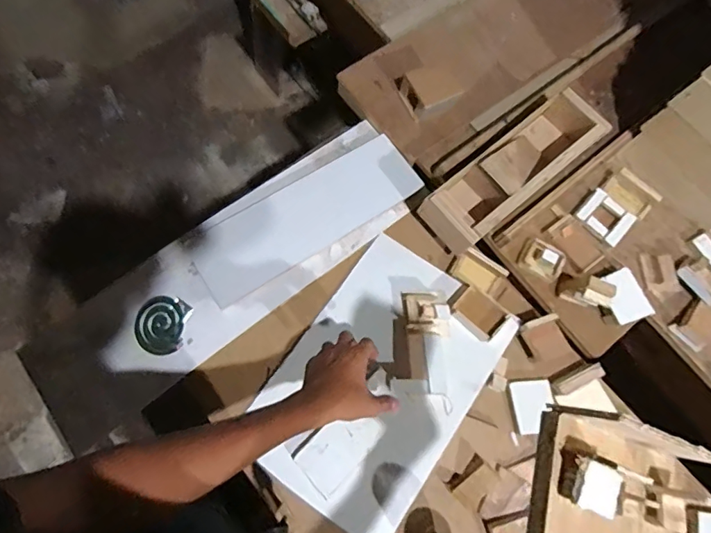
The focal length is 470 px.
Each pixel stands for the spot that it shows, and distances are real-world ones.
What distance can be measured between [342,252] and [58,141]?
142.8 cm

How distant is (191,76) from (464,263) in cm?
135.7

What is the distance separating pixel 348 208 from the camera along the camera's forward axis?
2.722 feet

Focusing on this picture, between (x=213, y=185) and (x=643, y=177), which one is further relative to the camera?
(x=213, y=185)

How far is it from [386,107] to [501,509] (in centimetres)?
67.5

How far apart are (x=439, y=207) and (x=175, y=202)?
1.117 metres

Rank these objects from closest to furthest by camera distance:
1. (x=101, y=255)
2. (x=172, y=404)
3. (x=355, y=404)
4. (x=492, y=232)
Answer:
(x=355, y=404) → (x=172, y=404) → (x=492, y=232) → (x=101, y=255)

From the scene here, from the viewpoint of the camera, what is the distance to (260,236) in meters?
0.788

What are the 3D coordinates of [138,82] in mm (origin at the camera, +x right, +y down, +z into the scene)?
(-822, -694, 1663)

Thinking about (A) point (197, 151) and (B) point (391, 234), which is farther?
(A) point (197, 151)

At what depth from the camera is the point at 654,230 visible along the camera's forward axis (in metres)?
0.881

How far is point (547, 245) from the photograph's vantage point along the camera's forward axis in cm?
82.1

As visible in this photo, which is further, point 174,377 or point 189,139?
point 189,139

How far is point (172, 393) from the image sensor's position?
734 mm

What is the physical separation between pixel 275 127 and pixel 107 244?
0.700m

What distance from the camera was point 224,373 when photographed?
752 mm

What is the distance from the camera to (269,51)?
1.613 metres

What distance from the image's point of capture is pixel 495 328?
0.791 meters

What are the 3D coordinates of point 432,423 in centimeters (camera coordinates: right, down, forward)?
(11.1, 23.1, 75.1)

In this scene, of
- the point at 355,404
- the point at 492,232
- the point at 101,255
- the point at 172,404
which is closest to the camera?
the point at 355,404

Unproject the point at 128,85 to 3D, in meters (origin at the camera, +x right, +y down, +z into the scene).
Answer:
(-0.852, -0.678, 1.642)

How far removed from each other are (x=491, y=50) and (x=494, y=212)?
0.409m

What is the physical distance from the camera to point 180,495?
46.3 cm
